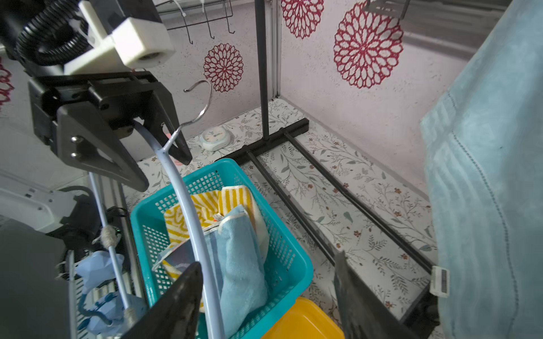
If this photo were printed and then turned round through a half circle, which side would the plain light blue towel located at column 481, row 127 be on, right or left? Left.
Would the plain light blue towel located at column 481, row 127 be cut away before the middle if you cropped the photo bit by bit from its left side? No.
